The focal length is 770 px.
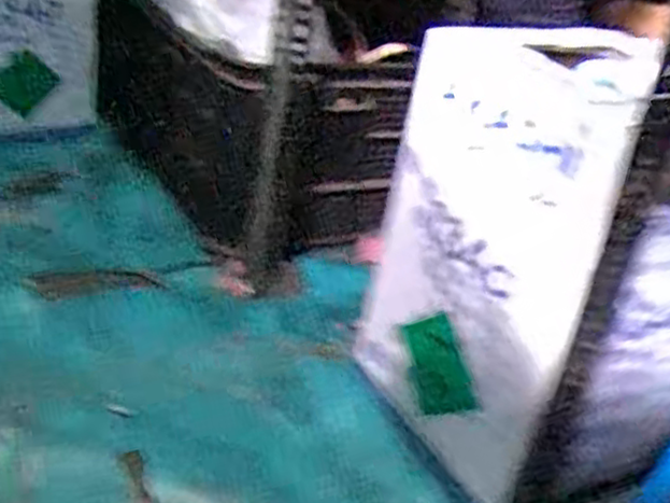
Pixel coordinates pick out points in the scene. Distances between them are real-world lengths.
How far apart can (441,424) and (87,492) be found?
0.361m

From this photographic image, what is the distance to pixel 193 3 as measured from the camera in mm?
1099

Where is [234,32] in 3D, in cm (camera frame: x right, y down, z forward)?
(-13.7, -29.8, 103.4)

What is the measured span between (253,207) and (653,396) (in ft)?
1.945

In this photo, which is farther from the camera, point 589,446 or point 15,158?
point 15,158

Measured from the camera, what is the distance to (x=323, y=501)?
2.576 feet

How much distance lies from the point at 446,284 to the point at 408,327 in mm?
97

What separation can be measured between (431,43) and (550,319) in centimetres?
28.5

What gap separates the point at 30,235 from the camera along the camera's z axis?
42.82 inches

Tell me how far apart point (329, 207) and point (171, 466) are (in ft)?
1.609

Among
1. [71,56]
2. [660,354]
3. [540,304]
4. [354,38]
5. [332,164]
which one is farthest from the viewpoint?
[71,56]

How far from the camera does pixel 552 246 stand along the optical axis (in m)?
0.653

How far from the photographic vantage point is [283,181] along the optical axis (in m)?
1.122

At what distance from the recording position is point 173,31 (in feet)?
3.631

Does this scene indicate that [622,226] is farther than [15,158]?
No

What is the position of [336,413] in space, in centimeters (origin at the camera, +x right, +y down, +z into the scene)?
(0.0, 18.2, 88.6)

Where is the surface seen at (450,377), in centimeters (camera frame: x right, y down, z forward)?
(11.6, 12.7, 80.3)

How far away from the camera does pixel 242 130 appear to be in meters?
1.091

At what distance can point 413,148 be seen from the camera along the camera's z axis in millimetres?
806

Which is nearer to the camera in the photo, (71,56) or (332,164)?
(332,164)

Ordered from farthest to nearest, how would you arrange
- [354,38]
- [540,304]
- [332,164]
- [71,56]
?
[71,56] > [332,164] > [354,38] > [540,304]

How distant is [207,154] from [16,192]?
324 mm

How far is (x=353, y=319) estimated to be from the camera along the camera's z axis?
3.345ft
